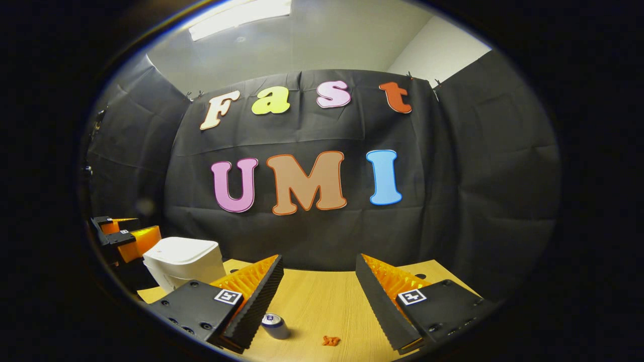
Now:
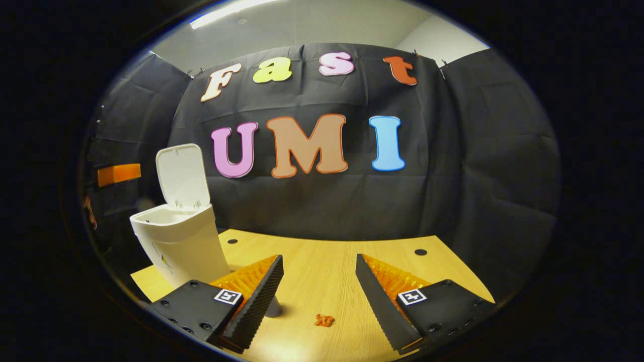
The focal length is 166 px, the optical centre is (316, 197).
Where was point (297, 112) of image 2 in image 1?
[296, 149]
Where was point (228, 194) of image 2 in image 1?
[230, 227]
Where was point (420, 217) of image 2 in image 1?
[419, 246]
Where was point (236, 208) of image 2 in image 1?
[238, 242]
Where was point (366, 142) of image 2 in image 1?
[364, 177]
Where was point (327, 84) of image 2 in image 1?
[325, 118]
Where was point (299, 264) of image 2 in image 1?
[303, 293]
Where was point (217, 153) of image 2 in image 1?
[217, 186]
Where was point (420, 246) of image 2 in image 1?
[419, 271]
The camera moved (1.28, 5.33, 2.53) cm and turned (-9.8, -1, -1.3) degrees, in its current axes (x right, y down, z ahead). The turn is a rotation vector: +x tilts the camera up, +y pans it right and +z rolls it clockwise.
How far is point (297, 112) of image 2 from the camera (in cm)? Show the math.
Same point in image 1: (296, 149)
Lens distortion: too large to triangulate
Depth ≈ 66.2 cm
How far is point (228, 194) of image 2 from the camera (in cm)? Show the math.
Same point in image 1: (230, 227)
Lens distortion: too large to triangulate
Depth ≈ 76.1 cm
